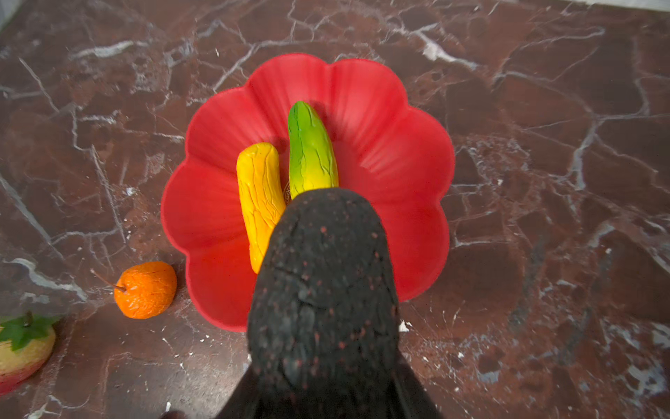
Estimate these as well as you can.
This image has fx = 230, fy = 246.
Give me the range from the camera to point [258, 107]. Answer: Around 0.250 meters.
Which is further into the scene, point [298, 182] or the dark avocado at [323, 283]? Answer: My answer is point [298, 182].
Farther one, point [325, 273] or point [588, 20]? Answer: Point [588, 20] is more distant.
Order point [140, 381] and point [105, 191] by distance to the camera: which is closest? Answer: Pretty sure it's point [140, 381].
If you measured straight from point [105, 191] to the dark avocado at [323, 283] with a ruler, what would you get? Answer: Roughly 0.348 meters in a straight line.
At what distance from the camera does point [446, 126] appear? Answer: Estimated at 0.259 meters.
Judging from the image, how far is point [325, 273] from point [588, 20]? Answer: My estimate is 0.429 meters.
